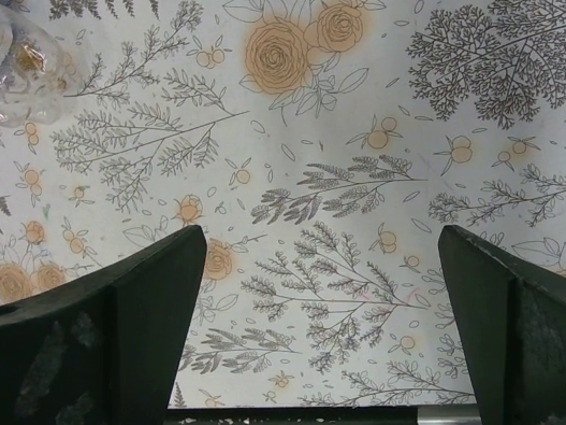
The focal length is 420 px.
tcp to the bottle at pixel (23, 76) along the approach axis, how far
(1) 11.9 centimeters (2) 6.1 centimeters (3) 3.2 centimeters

(1) 11.9 centimeters

